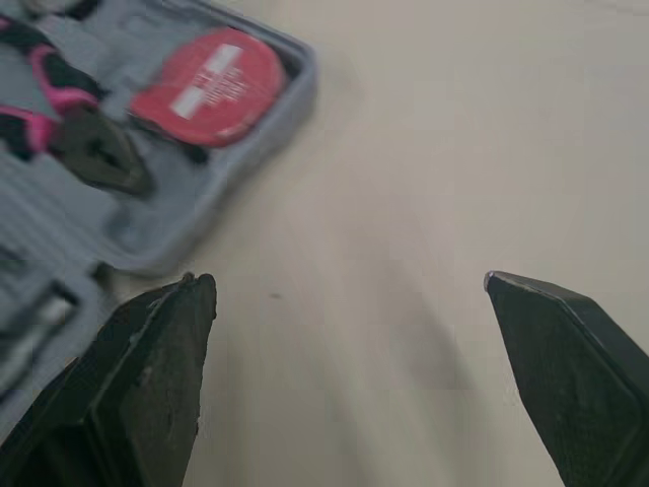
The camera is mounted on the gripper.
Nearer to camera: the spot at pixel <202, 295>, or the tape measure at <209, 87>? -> the spot at pixel <202, 295>
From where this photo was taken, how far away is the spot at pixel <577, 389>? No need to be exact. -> approximately 65 mm
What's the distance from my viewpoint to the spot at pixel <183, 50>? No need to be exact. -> approximately 181 mm
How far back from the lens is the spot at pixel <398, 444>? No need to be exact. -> approximately 121 mm
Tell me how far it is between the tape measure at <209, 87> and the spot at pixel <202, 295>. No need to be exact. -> approximately 111 mm
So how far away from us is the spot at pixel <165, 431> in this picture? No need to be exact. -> approximately 64 mm
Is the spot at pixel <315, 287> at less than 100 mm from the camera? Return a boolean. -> false
